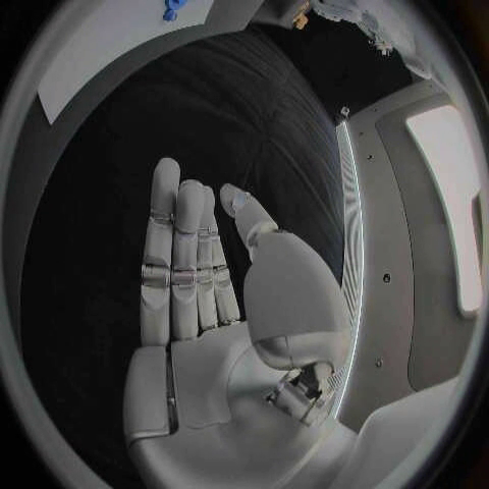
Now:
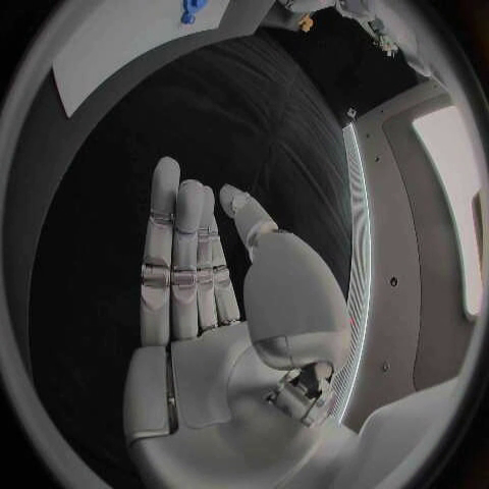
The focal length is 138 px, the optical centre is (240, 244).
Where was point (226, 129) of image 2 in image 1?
[217, 128]
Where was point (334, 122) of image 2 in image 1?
[327, 121]
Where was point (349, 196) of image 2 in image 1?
[342, 195]
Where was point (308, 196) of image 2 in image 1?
[300, 194]
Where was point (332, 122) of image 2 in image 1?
[325, 121]
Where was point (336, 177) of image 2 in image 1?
[329, 176]
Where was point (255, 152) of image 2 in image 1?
[246, 150]
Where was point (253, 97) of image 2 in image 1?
[245, 95]
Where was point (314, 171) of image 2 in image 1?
[306, 170]
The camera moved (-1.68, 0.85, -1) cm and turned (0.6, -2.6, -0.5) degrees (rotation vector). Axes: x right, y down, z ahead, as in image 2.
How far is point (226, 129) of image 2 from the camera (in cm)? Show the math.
Match in image 1: (217, 128)
Lens distortion: too large to triangulate
Estimated depth: about 70.1 cm
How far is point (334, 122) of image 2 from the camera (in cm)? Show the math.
Match in image 1: (327, 121)
Lens distortion: too large to triangulate
Estimated depth: about 180.1 cm
